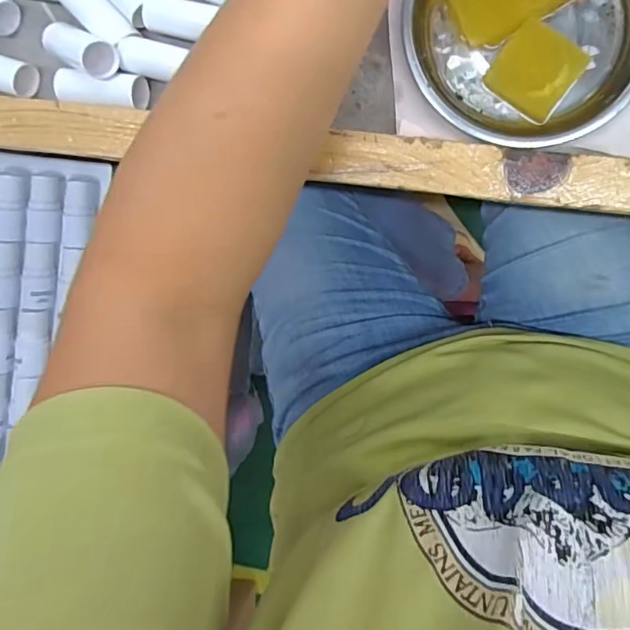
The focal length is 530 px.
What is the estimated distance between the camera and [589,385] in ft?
1.079

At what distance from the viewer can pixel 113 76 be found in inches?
11.49

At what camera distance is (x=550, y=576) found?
210mm

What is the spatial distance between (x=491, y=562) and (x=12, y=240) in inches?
17.40

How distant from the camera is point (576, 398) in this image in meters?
0.321

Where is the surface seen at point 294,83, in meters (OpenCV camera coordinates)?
(-0.008, -0.094, 0.204)

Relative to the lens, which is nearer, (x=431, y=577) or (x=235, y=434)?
(x=431, y=577)

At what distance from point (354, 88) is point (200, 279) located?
0.491ft

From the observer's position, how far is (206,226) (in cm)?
21.2

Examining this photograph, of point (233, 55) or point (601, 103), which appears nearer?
point (233, 55)

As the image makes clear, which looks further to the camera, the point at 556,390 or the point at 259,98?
the point at 556,390

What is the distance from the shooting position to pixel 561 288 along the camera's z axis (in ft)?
1.275

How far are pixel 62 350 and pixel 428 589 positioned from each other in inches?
6.51

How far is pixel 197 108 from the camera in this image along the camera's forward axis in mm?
194

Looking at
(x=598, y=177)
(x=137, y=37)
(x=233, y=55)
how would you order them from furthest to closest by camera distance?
1. (x=137, y=37)
2. (x=598, y=177)
3. (x=233, y=55)

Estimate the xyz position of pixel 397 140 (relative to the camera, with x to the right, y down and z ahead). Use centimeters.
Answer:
(4.5, -9.4, 26.8)

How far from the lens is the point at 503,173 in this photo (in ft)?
0.856

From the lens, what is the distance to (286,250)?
478 millimetres

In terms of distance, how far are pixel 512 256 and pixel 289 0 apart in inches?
11.72

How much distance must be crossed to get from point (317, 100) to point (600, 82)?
16.3cm

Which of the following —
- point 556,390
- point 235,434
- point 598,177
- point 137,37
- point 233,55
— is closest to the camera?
point 233,55

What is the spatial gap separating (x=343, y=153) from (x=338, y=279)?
0.197 m

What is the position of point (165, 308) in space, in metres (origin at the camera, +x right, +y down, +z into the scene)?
(-0.057, -0.004, 0.217)
